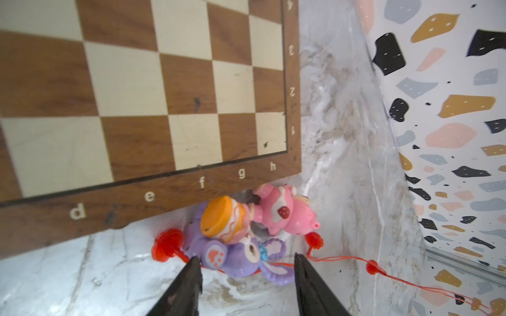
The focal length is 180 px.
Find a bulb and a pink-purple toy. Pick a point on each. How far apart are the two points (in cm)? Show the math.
Bulb: at (166, 245), depth ≈ 11.0 cm
Pink-purple toy: at (235, 255), depth ≈ 10.9 cm
Difference across the image ≈ 4.3 cm
Depth difference = 11.0 - 10.9 = 0.1 cm
Total distance = sqrt(difference across the image^2 + depth difference^2) = sqrt(4.3^2 + 0.1^2) = 4.3 cm
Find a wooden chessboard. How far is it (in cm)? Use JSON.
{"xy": [136, 96], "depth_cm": 7.8}
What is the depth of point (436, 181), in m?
0.38
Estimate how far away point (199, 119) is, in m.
0.09
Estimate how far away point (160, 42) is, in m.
0.08
